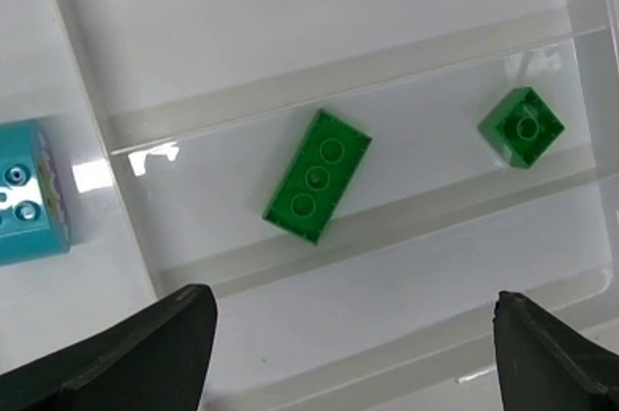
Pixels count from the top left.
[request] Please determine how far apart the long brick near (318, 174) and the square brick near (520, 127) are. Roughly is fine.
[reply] 11 centimeters.
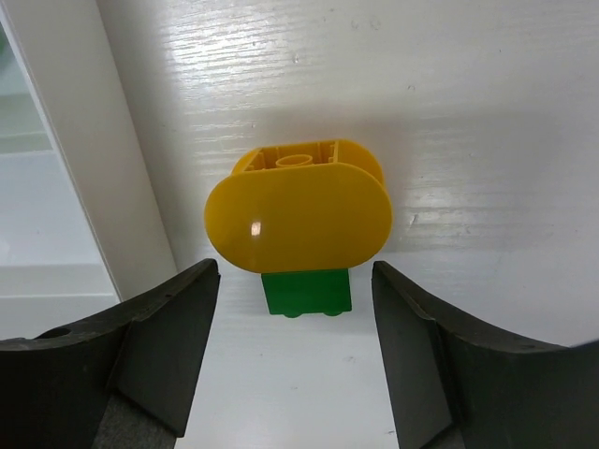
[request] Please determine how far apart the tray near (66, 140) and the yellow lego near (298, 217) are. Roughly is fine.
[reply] 7 centimeters.
